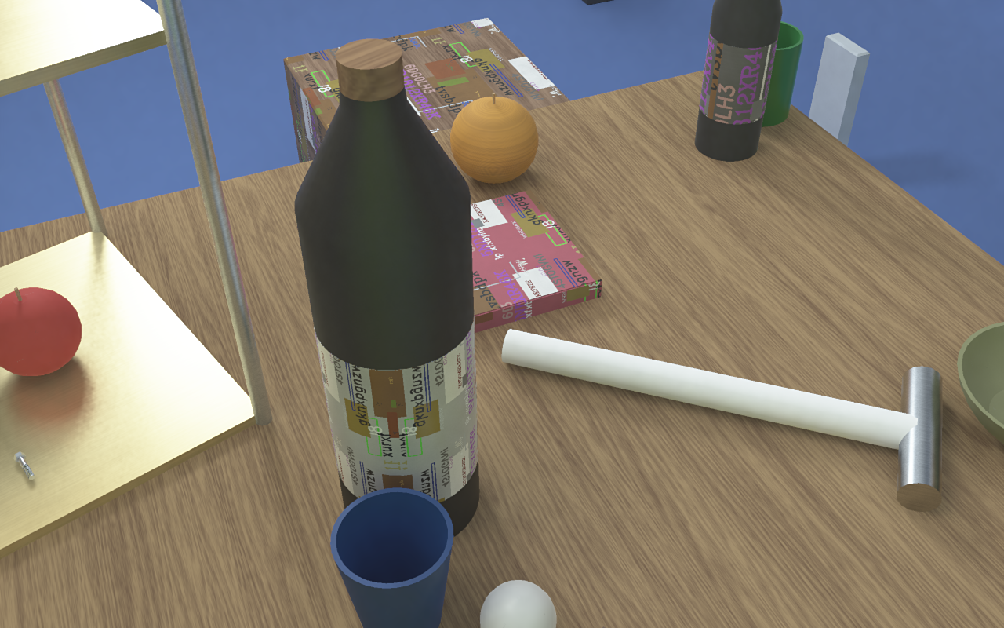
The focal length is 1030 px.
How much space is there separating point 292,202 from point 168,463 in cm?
31.1

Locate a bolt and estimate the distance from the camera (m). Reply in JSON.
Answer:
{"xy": [22, 461], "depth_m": 0.676}

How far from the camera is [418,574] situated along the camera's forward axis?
1.992 feet

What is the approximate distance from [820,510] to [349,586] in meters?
0.307

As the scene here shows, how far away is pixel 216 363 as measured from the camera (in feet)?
2.472

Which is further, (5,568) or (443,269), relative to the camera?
(5,568)

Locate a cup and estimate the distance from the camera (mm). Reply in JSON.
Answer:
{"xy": [394, 553], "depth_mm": 601}

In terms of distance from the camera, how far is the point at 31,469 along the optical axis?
67.8 centimetres

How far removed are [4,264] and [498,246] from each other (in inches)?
16.17

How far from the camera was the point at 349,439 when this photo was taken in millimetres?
584

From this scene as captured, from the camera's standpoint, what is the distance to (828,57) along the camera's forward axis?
2.354 metres

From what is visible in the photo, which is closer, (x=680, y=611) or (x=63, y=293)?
(x=680, y=611)

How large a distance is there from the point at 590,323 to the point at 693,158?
0.260 meters

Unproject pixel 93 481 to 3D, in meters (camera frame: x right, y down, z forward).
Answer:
(-0.265, 0.109, 0.670)

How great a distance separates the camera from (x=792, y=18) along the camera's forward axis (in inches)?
127.11

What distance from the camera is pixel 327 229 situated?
0.488 m

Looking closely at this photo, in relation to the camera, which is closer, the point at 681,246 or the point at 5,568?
the point at 5,568

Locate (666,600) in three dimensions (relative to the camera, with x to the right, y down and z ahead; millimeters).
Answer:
(97, 169, 609)

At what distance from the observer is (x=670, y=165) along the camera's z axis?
3.165ft
